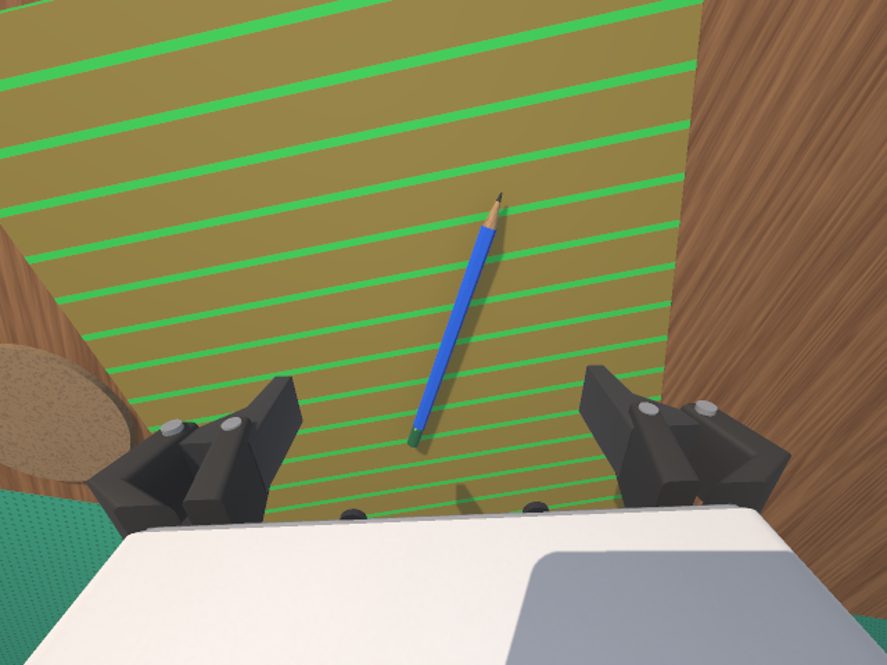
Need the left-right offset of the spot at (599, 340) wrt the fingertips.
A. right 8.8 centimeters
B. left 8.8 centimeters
A
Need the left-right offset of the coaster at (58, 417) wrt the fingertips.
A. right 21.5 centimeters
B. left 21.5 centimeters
B
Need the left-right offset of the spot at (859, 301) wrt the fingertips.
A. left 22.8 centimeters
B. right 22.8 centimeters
B
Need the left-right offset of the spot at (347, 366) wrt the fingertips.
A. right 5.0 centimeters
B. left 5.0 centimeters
B
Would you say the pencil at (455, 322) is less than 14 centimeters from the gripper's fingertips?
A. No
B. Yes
B
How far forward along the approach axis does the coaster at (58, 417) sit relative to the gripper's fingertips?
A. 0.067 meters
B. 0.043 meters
A
